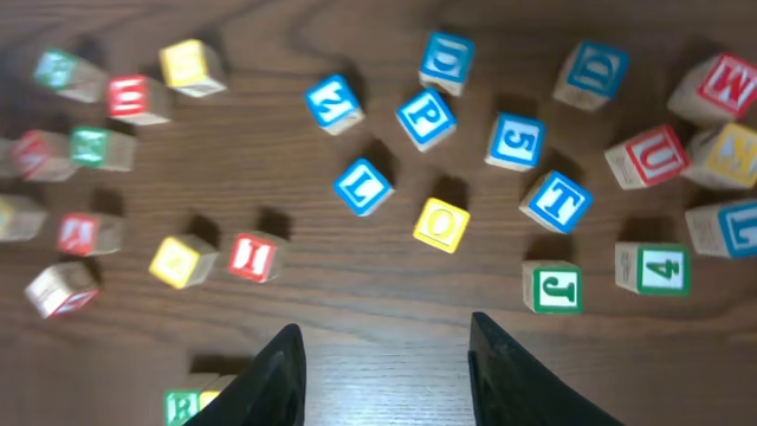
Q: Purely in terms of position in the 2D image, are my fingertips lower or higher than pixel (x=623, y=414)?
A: Higher
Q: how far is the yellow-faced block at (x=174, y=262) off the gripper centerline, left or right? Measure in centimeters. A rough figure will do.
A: 15 cm to the left
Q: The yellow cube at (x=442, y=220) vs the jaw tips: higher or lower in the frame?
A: Higher
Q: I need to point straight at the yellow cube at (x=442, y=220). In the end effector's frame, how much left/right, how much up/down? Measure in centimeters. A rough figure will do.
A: 4 cm to the right / 4 cm down
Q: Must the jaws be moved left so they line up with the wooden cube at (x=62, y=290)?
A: Yes
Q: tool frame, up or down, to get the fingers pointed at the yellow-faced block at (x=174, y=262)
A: Down
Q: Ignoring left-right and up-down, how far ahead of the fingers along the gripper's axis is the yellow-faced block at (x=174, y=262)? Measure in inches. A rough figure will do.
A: ~7 in
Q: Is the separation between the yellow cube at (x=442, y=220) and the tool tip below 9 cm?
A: No
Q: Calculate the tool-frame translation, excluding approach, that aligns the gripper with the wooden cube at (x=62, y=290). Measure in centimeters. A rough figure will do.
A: 25 cm to the left / 11 cm down
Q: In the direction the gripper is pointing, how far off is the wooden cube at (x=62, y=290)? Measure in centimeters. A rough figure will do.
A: ~17 cm
